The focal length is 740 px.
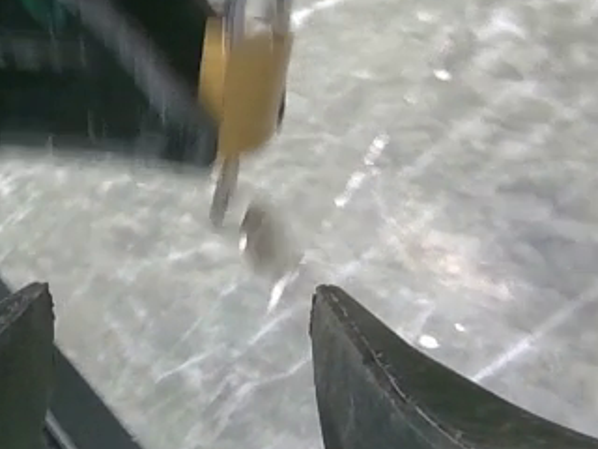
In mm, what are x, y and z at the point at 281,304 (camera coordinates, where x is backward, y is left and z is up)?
(-387, 10, -41)

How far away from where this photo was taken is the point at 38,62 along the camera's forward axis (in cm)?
16.8

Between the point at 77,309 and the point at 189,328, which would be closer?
the point at 189,328

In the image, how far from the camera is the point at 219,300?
411 millimetres

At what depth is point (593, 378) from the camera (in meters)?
0.298

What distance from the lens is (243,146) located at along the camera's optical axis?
0.574 feet

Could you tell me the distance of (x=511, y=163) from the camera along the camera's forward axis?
0.352 m

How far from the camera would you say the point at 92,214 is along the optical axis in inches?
19.80

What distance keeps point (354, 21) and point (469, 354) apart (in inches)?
8.47

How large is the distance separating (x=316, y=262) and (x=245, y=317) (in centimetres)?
4.9

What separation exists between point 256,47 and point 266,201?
25.4cm

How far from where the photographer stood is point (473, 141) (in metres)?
0.367

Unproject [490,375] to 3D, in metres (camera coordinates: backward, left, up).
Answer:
(-0.318, -0.078, -0.062)

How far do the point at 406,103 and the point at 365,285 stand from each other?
102 mm

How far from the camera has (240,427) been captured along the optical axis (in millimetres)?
370

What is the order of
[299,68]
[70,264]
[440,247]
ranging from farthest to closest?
[70,264] → [299,68] → [440,247]

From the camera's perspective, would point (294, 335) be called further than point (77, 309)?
No

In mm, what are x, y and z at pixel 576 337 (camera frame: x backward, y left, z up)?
(-307, -109, -45)

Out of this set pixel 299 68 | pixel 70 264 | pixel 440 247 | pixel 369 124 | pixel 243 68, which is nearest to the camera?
pixel 243 68

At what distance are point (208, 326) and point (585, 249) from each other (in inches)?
7.68

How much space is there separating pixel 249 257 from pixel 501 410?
1.074 ft

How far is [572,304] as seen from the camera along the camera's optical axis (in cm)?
31.3

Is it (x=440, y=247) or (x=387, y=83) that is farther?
(x=387, y=83)
